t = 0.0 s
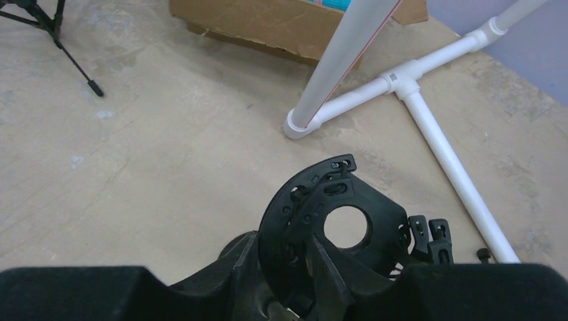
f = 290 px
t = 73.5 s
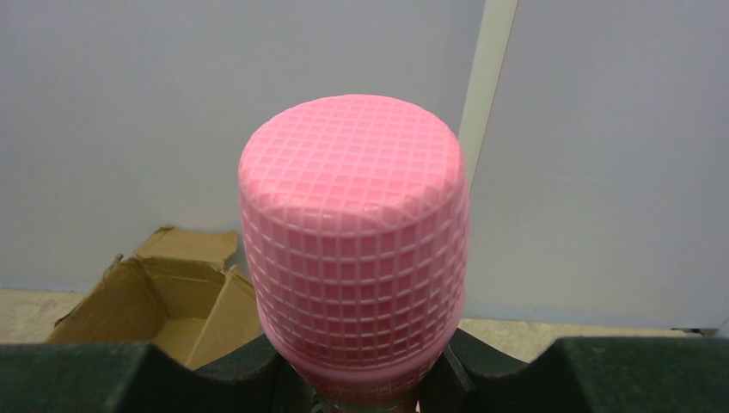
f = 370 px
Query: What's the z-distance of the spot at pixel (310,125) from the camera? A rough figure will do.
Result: Approximately 70 mm.
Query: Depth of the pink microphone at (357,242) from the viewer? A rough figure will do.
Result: Close to 55 mm.
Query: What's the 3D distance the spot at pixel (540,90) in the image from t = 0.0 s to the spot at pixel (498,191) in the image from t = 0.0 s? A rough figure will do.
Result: Somewhere around 220 mm.
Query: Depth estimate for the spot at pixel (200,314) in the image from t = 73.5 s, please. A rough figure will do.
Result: About 525 mm from the camera.
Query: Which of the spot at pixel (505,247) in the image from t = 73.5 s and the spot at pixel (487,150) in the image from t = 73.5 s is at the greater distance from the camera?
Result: The spot at pixel (505,247) in the image from t = 73.5 s, it's more distant.
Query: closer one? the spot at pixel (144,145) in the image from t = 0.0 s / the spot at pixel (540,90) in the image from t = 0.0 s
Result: Looks like the spot at pixel (144,145) in the image from t = 0.0 s.
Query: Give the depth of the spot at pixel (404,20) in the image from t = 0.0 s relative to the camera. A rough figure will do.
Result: Estimated at 333 mm.
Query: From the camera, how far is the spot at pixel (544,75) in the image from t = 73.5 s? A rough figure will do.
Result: 354 mm or so.
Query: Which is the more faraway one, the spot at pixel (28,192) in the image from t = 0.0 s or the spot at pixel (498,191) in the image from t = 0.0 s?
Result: The farther one is the spot at pixel (498,191) in the image from t = 0.0 s.
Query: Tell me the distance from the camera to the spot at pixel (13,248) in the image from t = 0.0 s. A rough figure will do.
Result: I'd say 337 mm.
